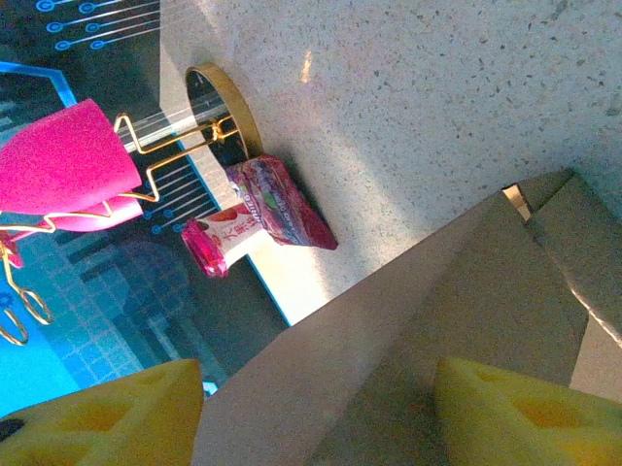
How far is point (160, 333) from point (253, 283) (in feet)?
0.723

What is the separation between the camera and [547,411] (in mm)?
71

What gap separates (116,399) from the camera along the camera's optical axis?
0.072 metres

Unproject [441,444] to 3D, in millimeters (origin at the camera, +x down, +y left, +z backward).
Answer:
(51, -32, -93)

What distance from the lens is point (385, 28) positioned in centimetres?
21.3

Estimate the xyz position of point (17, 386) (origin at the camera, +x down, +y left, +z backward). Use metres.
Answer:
(0.276, 0.543, -0.692)

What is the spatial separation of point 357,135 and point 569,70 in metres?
0.152

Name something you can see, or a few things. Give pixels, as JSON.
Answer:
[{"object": "lid panel", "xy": [408, 320]}]

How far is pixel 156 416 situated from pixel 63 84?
2.022ft

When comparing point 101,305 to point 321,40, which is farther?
point 101,305

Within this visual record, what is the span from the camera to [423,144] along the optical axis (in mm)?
236

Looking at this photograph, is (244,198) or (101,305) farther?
(101,305)

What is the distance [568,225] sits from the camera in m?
0.158

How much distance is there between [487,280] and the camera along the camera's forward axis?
5.25 inches

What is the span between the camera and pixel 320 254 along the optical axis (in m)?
0.473

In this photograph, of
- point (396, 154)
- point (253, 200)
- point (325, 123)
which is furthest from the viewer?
point (253, 200)

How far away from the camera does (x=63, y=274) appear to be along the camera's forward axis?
73.6 centimetres

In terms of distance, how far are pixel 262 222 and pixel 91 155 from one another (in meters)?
0.201
